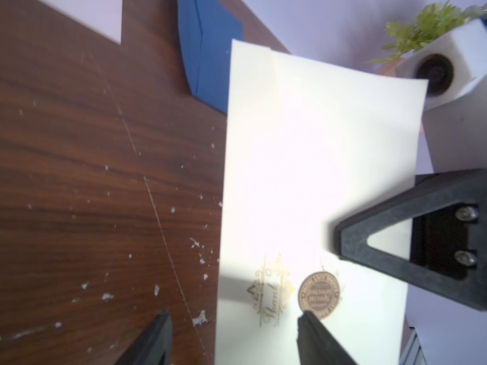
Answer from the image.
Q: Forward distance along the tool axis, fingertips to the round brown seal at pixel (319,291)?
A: 0.6 cm
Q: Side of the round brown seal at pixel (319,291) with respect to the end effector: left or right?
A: Right
